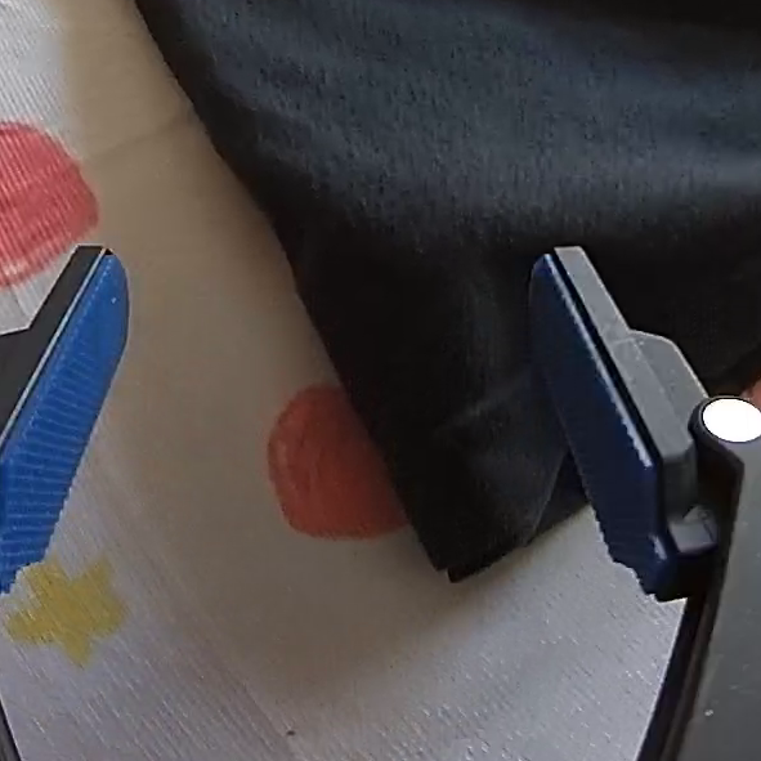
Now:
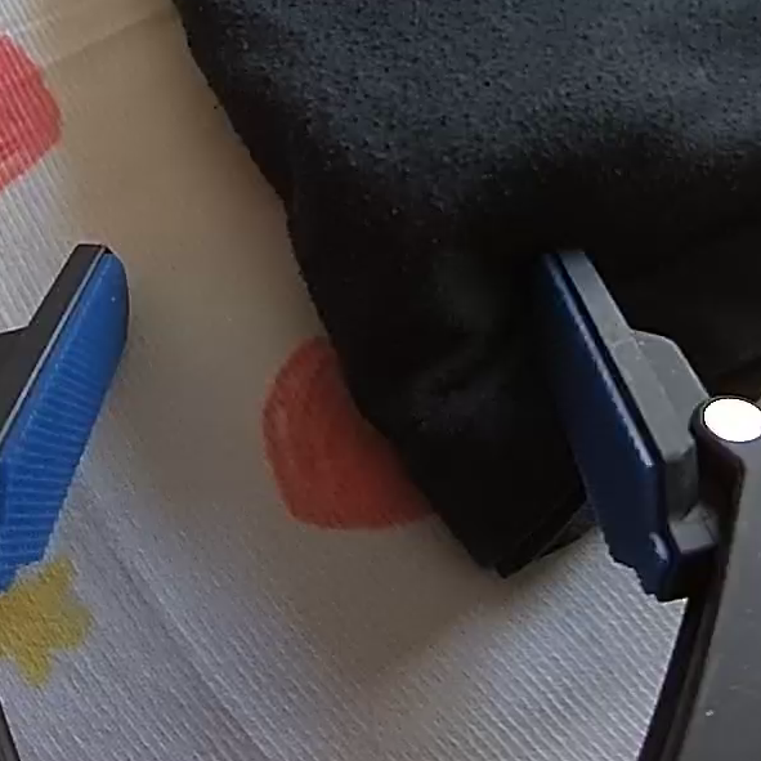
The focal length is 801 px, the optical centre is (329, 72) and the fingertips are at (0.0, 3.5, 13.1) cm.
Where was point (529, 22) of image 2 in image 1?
[495, 118]
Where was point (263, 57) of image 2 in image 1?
[274, 143]
